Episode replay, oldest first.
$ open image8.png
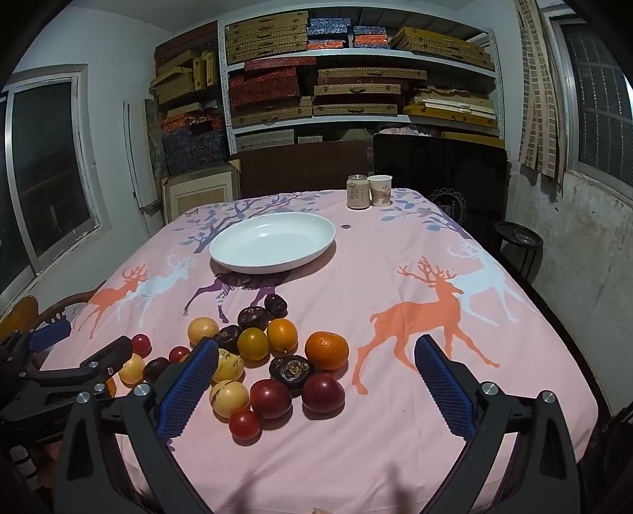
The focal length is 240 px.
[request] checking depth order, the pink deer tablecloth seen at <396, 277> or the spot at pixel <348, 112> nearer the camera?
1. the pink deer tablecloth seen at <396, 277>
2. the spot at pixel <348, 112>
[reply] 1.
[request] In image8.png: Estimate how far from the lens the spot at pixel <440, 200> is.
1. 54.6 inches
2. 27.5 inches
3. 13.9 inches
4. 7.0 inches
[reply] 1.
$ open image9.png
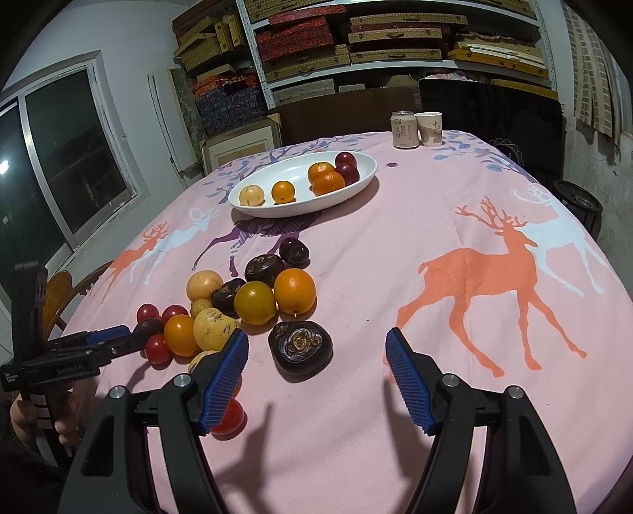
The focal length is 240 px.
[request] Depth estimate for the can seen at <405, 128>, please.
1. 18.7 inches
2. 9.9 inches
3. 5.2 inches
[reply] 1.
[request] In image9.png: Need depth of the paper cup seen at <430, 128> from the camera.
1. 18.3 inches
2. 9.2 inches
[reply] 1.
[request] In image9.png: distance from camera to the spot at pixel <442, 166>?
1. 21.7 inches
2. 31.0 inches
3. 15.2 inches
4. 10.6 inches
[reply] 3.
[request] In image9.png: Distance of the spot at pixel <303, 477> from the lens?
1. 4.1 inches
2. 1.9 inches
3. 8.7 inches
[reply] 1.
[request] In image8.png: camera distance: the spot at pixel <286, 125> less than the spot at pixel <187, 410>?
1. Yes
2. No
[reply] 2.
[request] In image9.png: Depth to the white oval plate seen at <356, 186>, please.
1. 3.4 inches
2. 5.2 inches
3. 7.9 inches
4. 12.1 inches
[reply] 4.
